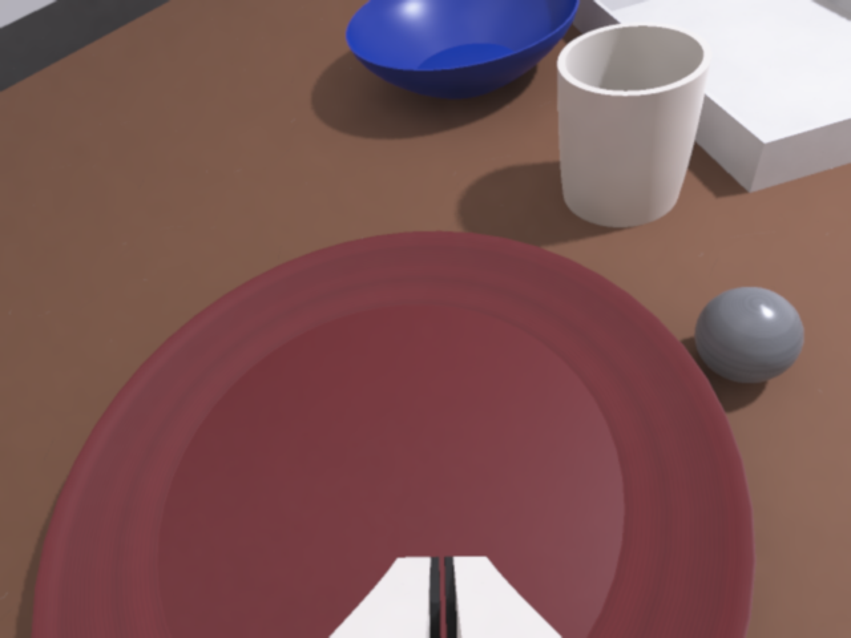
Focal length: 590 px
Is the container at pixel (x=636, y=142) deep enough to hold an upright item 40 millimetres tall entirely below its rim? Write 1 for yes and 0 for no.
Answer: 1
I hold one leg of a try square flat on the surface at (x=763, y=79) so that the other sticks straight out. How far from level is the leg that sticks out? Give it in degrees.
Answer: About 90 deg
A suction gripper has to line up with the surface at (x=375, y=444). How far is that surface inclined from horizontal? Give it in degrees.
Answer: About 0 deg
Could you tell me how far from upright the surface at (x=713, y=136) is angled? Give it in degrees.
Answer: About 0 deg
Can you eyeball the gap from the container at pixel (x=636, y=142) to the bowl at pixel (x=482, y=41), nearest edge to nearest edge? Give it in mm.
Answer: About 67 millimetres
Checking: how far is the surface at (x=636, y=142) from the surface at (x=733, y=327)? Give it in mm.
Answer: About 104 millimetres
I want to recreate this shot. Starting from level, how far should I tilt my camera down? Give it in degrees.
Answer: About 48 deg
